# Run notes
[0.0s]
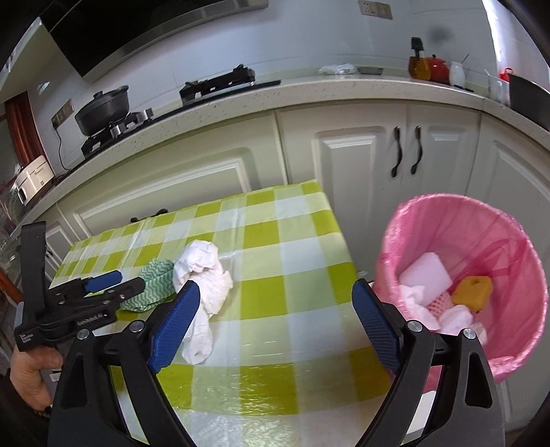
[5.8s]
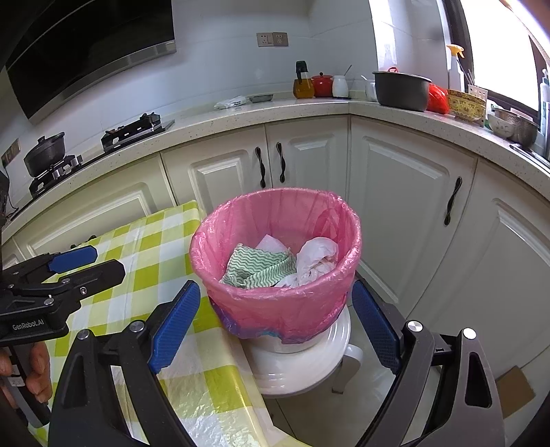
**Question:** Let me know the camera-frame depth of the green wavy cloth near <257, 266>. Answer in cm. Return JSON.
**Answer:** {"answer_cm": 33.4}

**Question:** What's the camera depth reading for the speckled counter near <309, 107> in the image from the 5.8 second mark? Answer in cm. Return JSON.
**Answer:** {"answer_cm": 52.8}

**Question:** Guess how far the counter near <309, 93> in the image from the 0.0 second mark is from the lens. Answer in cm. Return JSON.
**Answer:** {"answer_cm": 31.2}

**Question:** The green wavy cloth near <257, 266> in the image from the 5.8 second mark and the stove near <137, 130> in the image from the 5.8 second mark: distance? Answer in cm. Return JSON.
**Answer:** {"answer_cm": 64.3}

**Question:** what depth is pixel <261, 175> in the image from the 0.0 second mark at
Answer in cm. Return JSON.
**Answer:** {"answer_cm": 44.5}

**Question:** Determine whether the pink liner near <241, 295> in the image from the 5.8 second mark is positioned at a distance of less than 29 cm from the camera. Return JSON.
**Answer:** {"answer": true}

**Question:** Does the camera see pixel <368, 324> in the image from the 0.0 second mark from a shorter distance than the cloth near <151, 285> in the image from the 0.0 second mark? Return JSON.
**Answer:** {"answer": true}

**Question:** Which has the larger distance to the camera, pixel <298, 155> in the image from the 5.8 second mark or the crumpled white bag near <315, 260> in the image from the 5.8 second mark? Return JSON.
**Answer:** {"answer": "pixel <298, 155> in the image from the 5.8 second mark"}

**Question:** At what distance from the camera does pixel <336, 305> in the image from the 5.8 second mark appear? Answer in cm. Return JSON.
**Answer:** {"answer_cm": 23.8}

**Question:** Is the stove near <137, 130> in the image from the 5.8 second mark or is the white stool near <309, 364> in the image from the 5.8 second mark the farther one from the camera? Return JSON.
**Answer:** {"answer": "stove"}

